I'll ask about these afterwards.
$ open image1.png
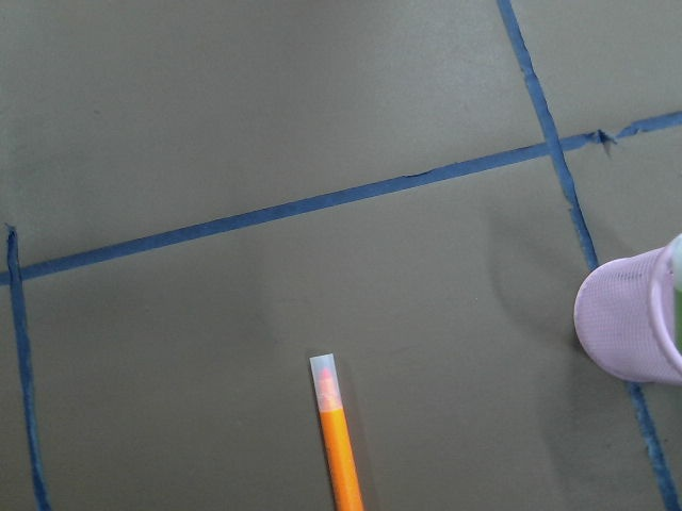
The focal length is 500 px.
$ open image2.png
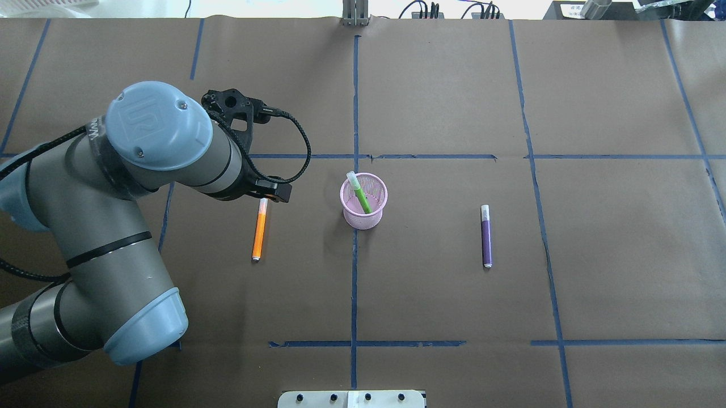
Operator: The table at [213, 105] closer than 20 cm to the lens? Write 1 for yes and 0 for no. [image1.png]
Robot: 0
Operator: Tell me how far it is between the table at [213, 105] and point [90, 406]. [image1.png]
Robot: 23.3 cm.
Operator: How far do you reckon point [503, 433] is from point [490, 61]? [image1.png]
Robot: 26.7 cm.
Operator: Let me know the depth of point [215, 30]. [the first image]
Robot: 38.6 cm.
